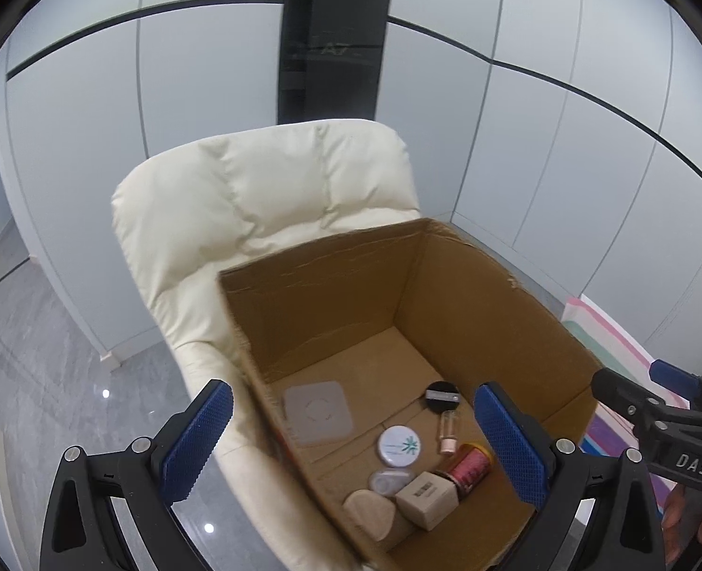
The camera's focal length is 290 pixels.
Tell me: the point at 390,71 or the point at 558,414, which is nearer the camera?
Answer:
The point at 558,414.
What is the depth value of the point at 447,273? Give it in centimetres.
Answer:
36.5 cm.
Report the point-to-point distance between the point at 347,335 and the point at 558,414. Give it in centimetres.
Answer:
32.0 cm.
Looking at this photo, would you say the point at 409,465 is nearer to the camera than the point at 347,335?
Answer:
Yes.
I wonder if the point at 393,202 is further away from the camera than the point at 183,286.
Answer:
Yes.
